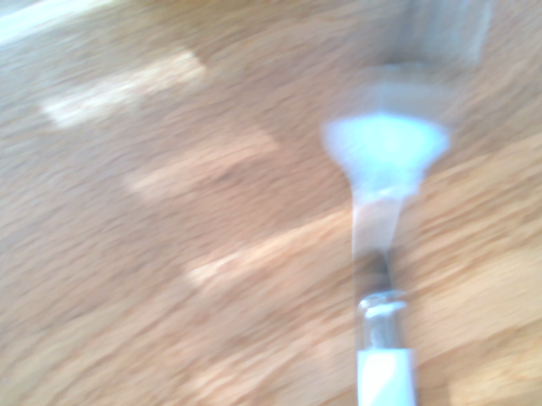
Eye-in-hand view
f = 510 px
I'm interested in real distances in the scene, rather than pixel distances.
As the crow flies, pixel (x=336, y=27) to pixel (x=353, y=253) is 0.157 metres.
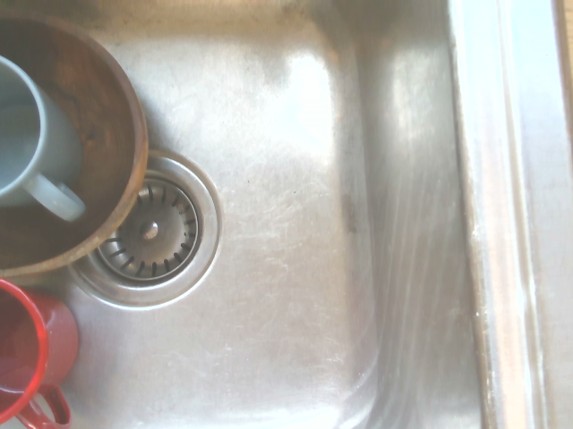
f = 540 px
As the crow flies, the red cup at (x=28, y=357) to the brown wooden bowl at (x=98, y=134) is 0.168 metres.
